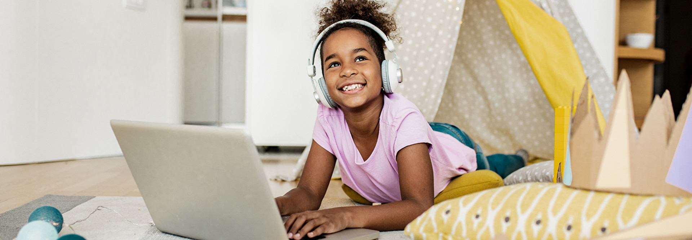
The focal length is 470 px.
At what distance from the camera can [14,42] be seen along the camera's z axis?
6.19 feet

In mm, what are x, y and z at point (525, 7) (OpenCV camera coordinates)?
(624, -393, 1624)

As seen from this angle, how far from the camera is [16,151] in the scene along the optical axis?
75.2 inches

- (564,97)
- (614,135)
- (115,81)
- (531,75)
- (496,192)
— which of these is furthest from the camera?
(115,81)

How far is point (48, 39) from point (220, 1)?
1.51m

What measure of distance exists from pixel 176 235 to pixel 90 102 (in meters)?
1.73

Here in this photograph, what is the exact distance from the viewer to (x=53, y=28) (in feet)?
6.69

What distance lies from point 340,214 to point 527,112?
147 cm

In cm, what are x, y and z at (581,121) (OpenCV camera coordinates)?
(28, 0, 56)

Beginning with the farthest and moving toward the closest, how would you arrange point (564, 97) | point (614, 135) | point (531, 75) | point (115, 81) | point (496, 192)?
point (115, 81) → point (531, 75) → point (564, 97) → point (496, 192) → point (614, 135)

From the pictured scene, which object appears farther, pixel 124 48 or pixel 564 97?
pixel 124 48

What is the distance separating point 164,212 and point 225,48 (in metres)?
2.94

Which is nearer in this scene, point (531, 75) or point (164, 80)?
point (531, 75)

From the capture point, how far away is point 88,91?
221 centimetres

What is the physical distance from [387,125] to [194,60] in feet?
9.65

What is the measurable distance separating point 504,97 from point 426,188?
1306 millimetres

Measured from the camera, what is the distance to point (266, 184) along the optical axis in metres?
0.58

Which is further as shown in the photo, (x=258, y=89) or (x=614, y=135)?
(x=258, y=89)

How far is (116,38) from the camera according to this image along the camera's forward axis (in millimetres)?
2330

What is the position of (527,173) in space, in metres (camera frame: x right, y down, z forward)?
(0.52, 0.15, 1.33)

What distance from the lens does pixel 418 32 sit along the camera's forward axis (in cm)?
178

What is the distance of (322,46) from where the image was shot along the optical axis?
1.04m

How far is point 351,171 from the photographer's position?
1.11m
